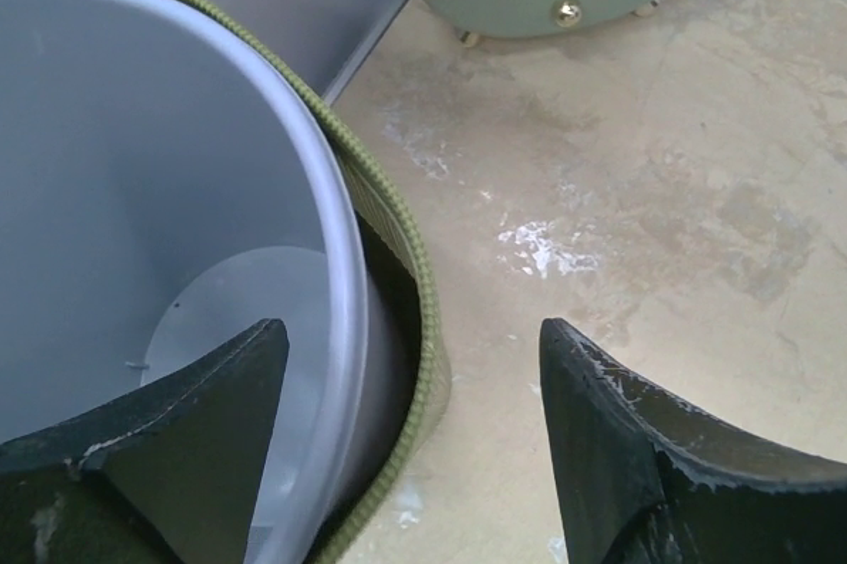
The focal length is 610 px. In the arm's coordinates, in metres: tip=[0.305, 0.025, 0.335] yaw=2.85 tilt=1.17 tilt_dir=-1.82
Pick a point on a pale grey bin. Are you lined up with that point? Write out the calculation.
Pale grey bin: at (88, 166)
Where the gripper would land, going straight down: (477, 402)
Error right in the image ≈ -0.187 m
Error up in the image ≈ 0.106 m
Image right, in the arm's axes = (cos(yaw), sin(yaw)) = (cos(2.85), sin(2.85)) = (-0.958, 0.287)
Image up, in the arm's axes = (-sin(yaw), cos(yaw)) = (-0.287, -0.958)
Move = error right × image right + error up × image up = -0.187 × (-0.958, 0.287) + 0.106 × (-0.287, -0.958) = (0.149, -0.155) m
New position = tip + move = (0.305, 0.025) + (0.149, -0.155) = (0.454, -0.130) m
Length of the move = √(0.149² + (-0.155)²) = 0.215 m
Lined up (within 0.02 m)? 0.215 ≥ 0.02, so no
